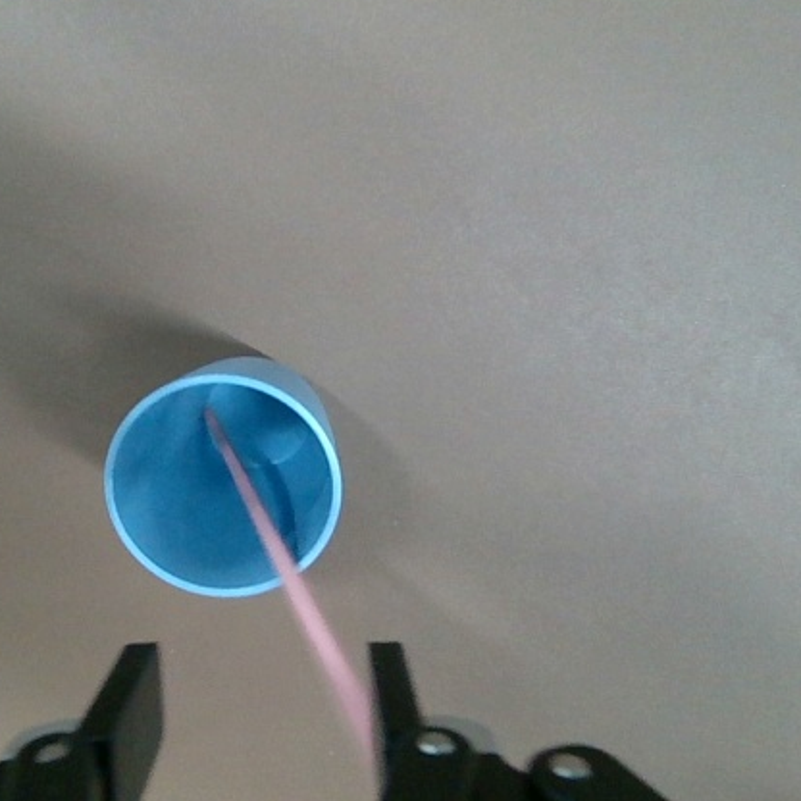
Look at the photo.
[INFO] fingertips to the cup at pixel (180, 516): 136 millimeters
